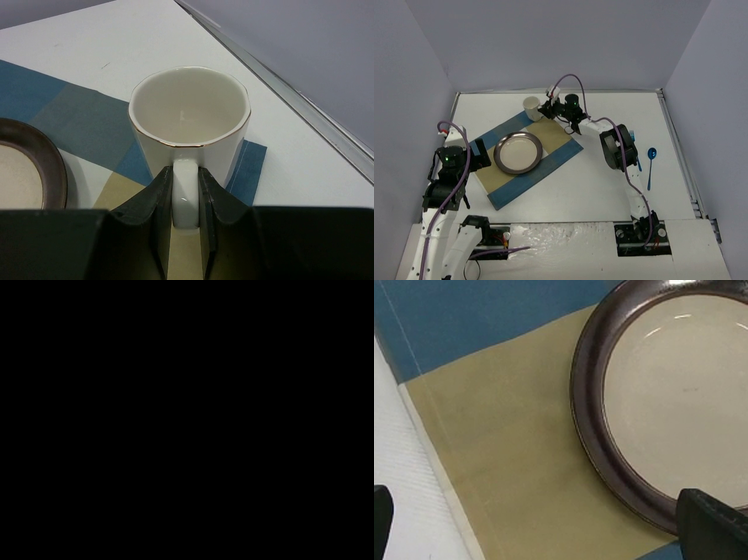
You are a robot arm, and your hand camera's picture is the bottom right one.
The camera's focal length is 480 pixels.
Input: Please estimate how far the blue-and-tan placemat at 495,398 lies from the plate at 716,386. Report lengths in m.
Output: They're about 0.173 meters apart.
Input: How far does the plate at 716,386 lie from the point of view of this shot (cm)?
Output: Approximately 38.1 centimeters.
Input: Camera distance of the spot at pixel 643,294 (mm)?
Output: 383 millimeters from the camera.
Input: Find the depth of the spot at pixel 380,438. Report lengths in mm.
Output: Estimated at 359 millimeters.
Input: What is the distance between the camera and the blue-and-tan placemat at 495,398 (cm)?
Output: I'd say 37.1 centimeters.
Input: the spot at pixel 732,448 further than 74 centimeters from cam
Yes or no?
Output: no
